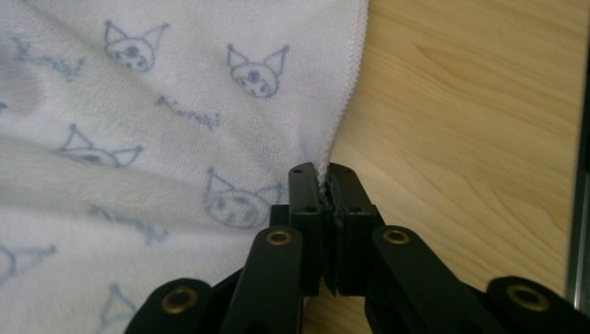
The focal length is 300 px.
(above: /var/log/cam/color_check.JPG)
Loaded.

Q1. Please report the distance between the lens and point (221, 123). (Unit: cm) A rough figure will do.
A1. Approximately 11 cm.

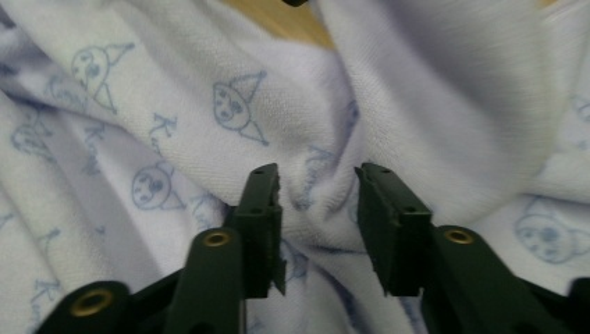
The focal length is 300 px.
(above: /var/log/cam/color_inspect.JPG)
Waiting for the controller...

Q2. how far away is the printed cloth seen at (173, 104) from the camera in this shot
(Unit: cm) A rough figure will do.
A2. Approximately 11 cm.

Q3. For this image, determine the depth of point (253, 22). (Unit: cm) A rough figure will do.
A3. Approximately 14 cm.

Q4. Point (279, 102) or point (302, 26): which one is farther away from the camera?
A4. Point (302, 26).

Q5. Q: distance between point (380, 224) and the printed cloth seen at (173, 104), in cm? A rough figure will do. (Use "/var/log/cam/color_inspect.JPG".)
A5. Approximately 8 cm.

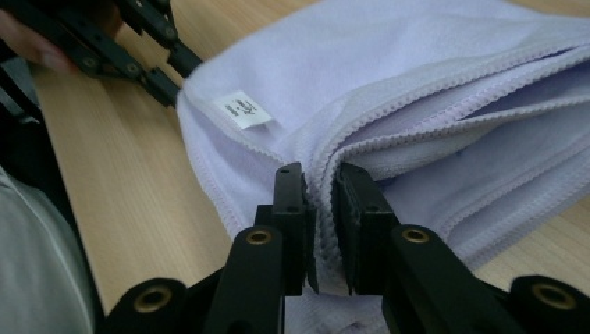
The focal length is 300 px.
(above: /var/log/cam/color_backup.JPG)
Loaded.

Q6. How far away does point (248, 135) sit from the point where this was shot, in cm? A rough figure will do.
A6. Approximately 13 cm.

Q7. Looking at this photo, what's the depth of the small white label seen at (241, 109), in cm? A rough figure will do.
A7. Approximately 14 cm.

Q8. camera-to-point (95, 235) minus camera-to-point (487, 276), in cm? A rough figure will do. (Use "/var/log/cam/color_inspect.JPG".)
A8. Approximately 4 cm.

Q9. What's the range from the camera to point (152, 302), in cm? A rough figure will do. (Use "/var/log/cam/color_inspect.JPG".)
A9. Approximately 6 cm.

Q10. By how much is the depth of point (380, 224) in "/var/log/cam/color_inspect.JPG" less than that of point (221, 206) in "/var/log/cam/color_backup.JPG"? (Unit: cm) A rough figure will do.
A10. 5 cm.

